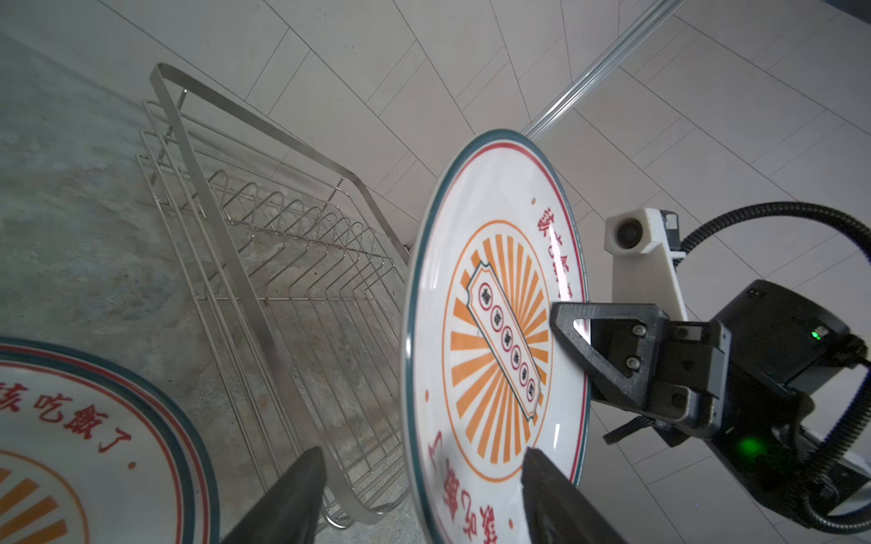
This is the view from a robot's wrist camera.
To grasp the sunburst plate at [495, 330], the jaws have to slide right.
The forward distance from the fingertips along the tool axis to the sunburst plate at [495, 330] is 0.055 m.
